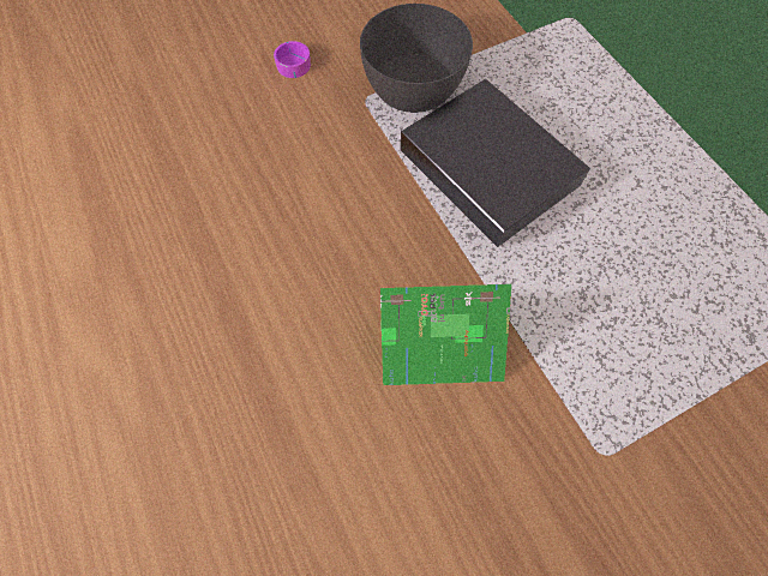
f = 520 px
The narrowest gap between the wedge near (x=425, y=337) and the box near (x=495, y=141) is 7.0 cm.
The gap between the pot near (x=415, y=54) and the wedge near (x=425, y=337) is 22.9 cm.
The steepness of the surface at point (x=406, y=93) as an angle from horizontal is 83°.
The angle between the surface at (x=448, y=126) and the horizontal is 0°.
